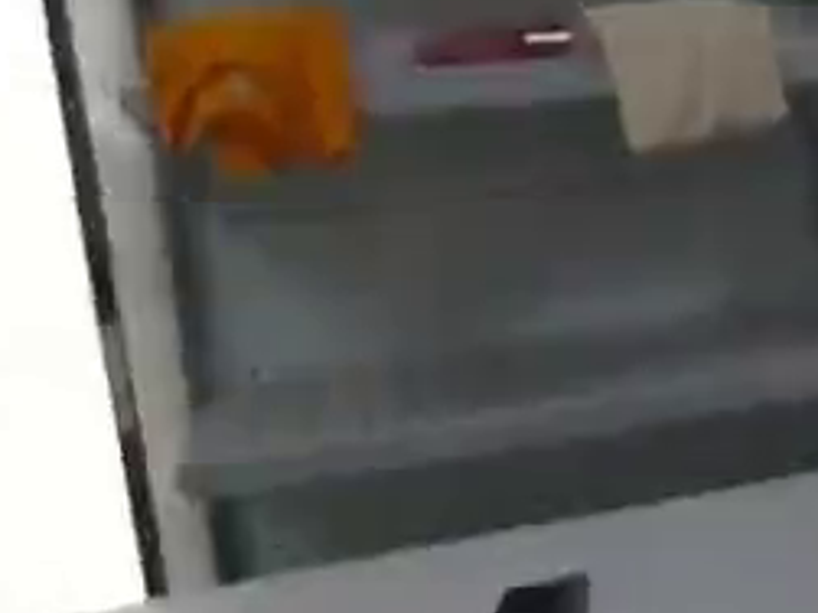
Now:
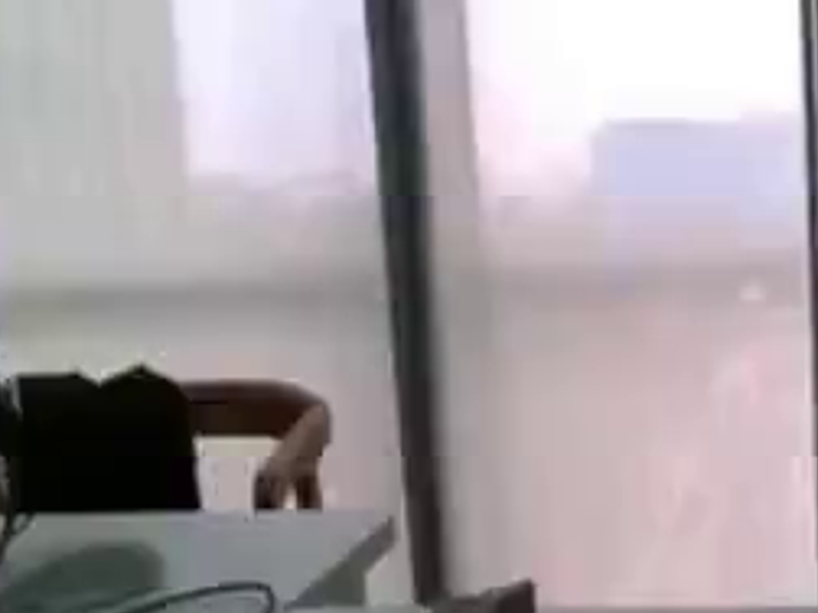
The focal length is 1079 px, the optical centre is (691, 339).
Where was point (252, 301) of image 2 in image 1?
out of view
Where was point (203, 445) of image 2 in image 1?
out of view
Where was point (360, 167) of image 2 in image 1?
out of view
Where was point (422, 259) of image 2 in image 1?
out of view
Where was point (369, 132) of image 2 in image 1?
out of view
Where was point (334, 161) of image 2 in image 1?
out of view
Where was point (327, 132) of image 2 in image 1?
out of view
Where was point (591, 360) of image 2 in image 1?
out of view
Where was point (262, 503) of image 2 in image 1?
out of view
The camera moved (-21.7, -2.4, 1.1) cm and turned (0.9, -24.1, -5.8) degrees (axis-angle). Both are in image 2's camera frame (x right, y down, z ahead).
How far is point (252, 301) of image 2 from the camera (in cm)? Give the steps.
Same point in image 1: out of view, so can't triangulate
Estimated depth ≈ 187.9 cm
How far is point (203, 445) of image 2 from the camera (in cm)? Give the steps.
Same point in image 1: out of view, so can't triangulate
Estimated depth ≈ 178.1 cm
